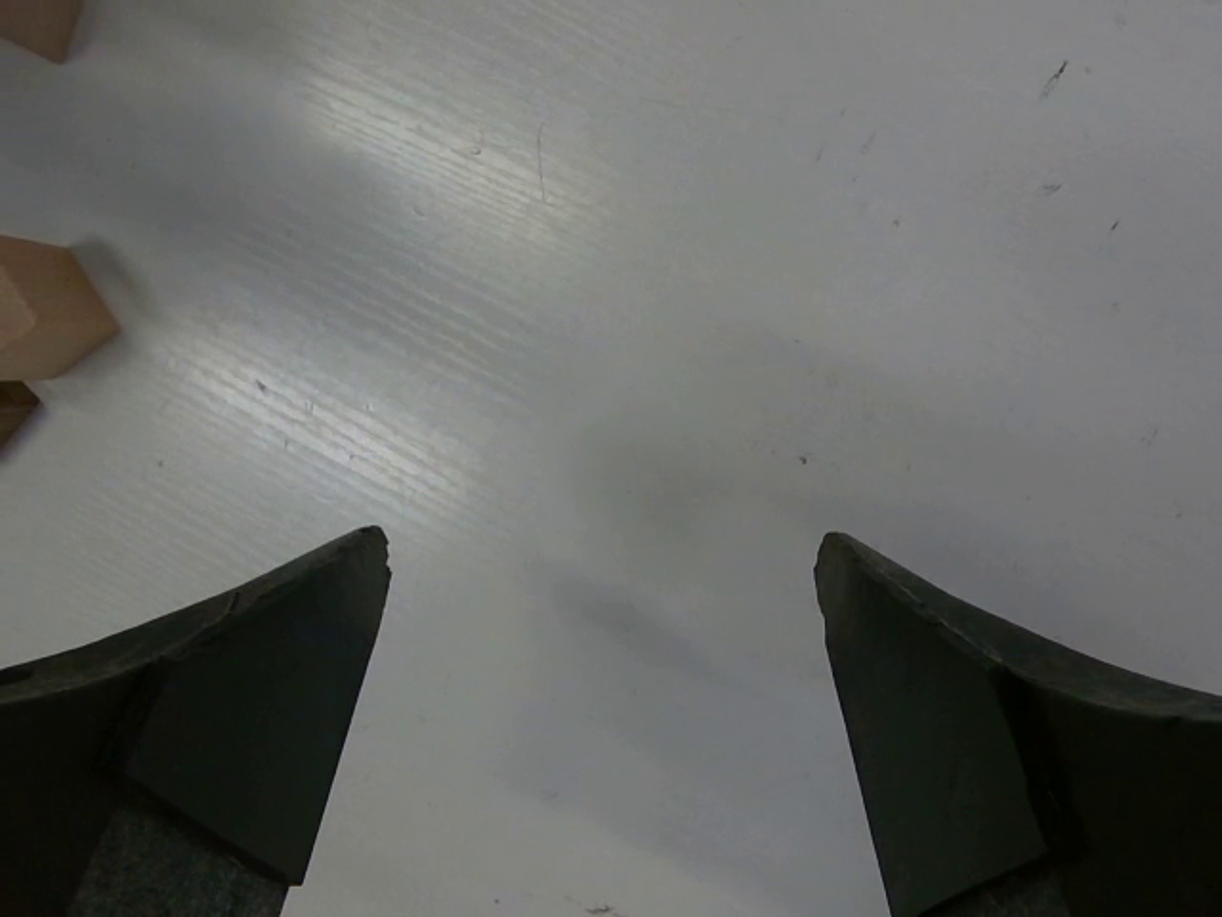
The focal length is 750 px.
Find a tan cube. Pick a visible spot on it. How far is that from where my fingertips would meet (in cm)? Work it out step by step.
Where the fingertips would meet: at (599, 547), depth ≈ 14.9 cm
Tan cube: at (58, 319), depth ≈ 20.6 cm
Forward = object depth − fingertip depth = 20.6 − 14.9 = 5.7 cm
Right of the fingertips ≈ -15.2 cm
Down from the fingertips ≈ -5.6 cm
Distance = √(forward² + right² + down²) = √(5.7² + (-15.2)² + (-5.6)²) = 17.2 cm
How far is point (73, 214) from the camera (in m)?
0.23
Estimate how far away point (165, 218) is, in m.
0.22
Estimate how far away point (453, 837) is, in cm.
23.9
